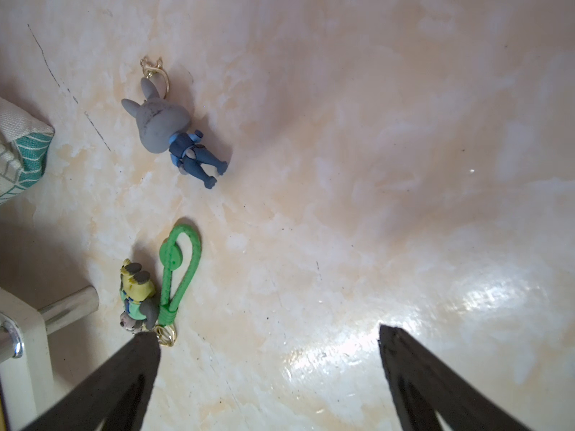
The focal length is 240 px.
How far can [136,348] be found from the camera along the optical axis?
0.079 metres

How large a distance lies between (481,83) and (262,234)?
0.131 meters

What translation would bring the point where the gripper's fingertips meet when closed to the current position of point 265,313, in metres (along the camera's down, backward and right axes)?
(0.016, -0.078, -0.009)

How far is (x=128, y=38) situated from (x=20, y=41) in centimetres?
15.6

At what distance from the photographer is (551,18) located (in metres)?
0.102

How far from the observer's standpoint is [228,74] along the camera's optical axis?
14.9 centimetres

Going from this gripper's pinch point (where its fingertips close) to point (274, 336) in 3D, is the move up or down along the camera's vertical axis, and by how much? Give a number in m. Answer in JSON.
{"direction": "down", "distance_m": 0.032}

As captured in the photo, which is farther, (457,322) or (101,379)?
(457,322)

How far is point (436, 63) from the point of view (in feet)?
0.379

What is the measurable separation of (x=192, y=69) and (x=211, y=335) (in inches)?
7.44

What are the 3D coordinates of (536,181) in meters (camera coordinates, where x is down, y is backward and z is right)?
(-0.014, -0.113, 0.106)

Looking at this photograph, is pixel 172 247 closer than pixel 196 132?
No

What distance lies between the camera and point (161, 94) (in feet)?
0.545

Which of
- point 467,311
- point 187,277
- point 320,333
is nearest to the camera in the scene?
point 467,311

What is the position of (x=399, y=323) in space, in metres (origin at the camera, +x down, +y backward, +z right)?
(0.057, -0.144, 0.062)

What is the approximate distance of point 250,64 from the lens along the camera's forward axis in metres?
0.143

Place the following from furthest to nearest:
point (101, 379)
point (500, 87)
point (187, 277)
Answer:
point (187, 277) > point (500, 87) > point (101, 379)

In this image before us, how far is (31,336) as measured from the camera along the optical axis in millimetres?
184

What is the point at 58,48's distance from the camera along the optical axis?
198mm

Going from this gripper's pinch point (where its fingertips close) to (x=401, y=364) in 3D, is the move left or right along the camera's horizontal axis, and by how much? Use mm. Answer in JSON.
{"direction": "right", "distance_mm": 46}

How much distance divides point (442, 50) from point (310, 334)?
0.162 m

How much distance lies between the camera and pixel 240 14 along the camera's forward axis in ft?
0.460

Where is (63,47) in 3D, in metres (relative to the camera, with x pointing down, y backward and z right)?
(-0.139, -0.196, -0.200)

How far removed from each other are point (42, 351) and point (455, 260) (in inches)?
12.47

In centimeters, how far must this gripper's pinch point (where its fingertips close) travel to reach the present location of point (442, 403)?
5.5

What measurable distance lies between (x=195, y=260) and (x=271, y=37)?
14.9cm

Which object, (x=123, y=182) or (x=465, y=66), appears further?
(x=123, y=182)
